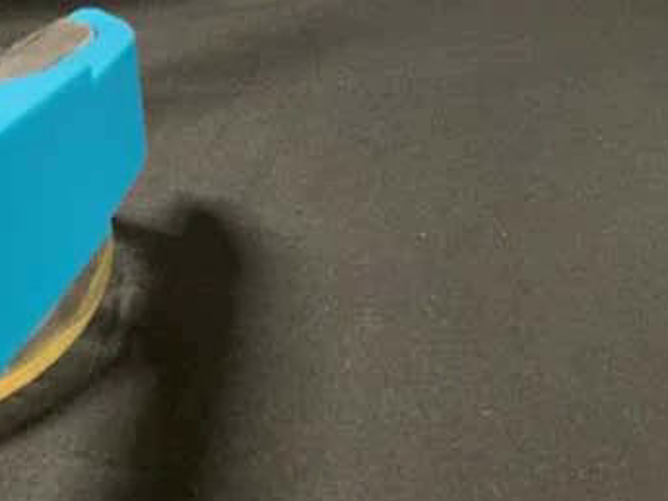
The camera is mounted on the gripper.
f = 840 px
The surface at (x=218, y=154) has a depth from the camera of 23.9 centimeters.
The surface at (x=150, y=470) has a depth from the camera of 16.5 centimeters.
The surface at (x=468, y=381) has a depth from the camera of 17.9 centimeters.
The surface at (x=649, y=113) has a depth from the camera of 25.1 centimeters.
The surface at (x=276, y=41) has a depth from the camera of 28.9 centimeters.
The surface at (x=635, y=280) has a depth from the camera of 20.0 centimeters.
